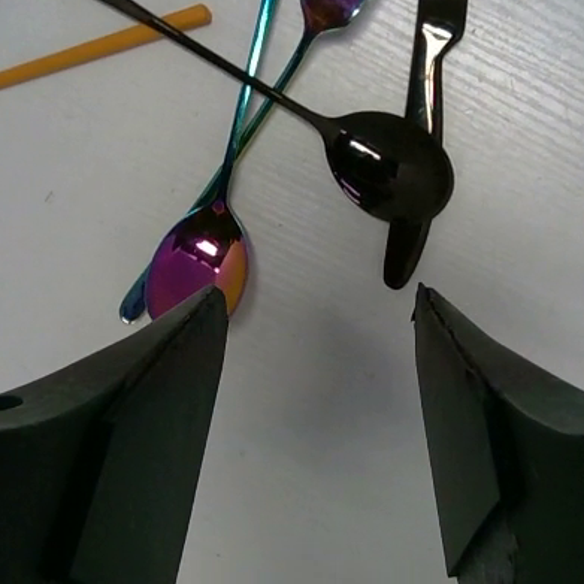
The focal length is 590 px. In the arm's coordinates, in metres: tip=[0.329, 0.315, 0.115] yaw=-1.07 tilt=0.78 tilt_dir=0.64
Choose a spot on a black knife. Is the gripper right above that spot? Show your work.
Black knife: pixel (405, 256)
Where the gripper would land: (359, 246)
Gap right in the picture ~ 0.020 m
Gap up in the picture ~ -0.004 m
Picture right, in the arm's axes = (cos(yaw), sin(yaw)) = (cos(-1.07), sin(-1.07)) = (0.480, -0.877)
Picture up, in the arm's axes = (-sin(yaw), cos(yaw)) = (0.877, 0.480)
Move = gap right * picture right + gap up * picture up = 0.020 * (0.480, -0.877) + (-0.004) * (0.877, 0.480) = (0.006, -0.019) m
Target = tip + move = (0.329, 0.315) + (0.006, -0.019) = (0.335, 0.296) m
Distance to move = sqrt(0.006**2 + (-0.019)**2) = 0.01992 m
Lined up (within 0.02 m)? 0.01992 < 0.02, so yes
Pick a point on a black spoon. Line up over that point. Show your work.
Black spoon: pixel (392, 166)
Where the gripper would land: (359, 246)
Gap right in the picture ~ 0.014 m
Gap up in the picture ~ 0.033 m
Picture right, in the arm's axes = (cos(yaw), sin(yaw)) = (cos(-1.07), sin(-1.07)) = (0.480, -0.877)
Picture up, in the arm's axes = (-sin(yaw), cos(yaw)) = (0.877, 0.480)
Move = gap right * picture right + gap up * picture up = 0.014 * (0.480, -0.877) + 0.033 * (0.877, 0.480) = (0.036, 0.004) m
Target = tip + move = (0.329, 0.315) + (0.036, 0.004) = (0.365, 0.319) m
Distance to move = sqrt(0.036**2 + 0.004**2) = 0.036 m
Lined up before moving (within 0.02 m)? 0.036 >= 0.02, so no
